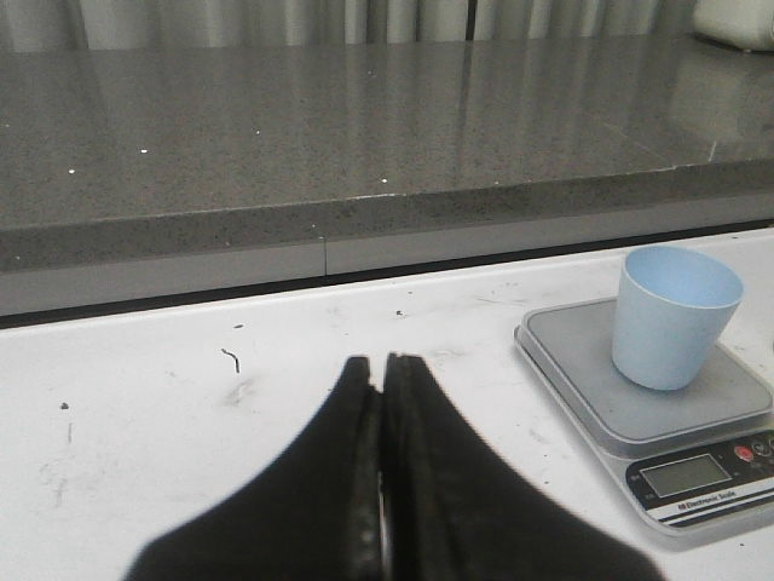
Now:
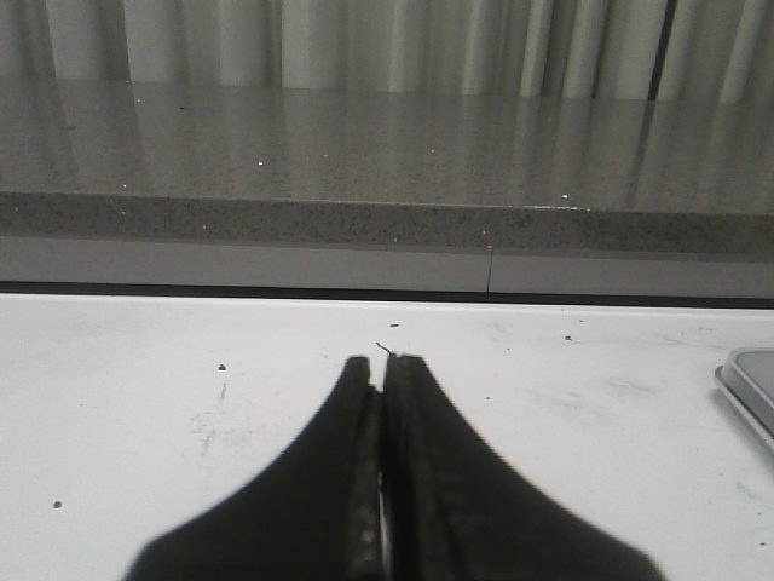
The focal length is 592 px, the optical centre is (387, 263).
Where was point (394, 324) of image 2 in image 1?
[239, 325]
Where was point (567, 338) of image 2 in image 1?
[398, 313]
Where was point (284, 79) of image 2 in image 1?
[89, 39]
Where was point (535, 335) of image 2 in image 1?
[369, 315]
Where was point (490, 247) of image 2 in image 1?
[321, 237]
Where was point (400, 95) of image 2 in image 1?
[223, 50]
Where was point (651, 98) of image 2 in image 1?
[468, 38]
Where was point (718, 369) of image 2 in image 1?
[516, 330]
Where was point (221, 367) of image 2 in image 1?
[64, 406]
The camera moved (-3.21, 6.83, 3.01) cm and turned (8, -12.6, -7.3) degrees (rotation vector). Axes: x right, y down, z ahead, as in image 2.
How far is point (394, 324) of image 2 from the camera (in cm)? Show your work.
Same point in image 1: (239, 325)
Lens distortion: small
Corrected for the turn = (239, 325) rotated by (-8, 12.6, 7.3) degrees = (358, 396)
Shift in y = 396 - 324 = 72 px
Pixels from centre = 396 - 263 = 133 px
Depth = (focal length × move down - pixels from centre × move ahead) / shift = (592 × 6.83 - 133 × 3.01) / 72 = (4043.36 - 400.33) / 72 = 3643.03 / 72 = 50.6 cm
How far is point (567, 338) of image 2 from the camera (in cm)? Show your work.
Same point in image 1: (398, 313)
Lens distortion: small
Corrected for the turn = (398, 313) rotated by (-8, 12.6, 7.3) degrees = (520, 410)
Shift in y = 410 - 338 = 72 px
Pixels from centre = 410 - 263 = 147 px
Depth = (focal length × move down - pixels from centre × move ahead) / shift = (592 × 6.83 - 147 × 3.01) / 72 = (4043.36 - 442.47) / 72 = 3600.89 / 72 = 50.0 cm
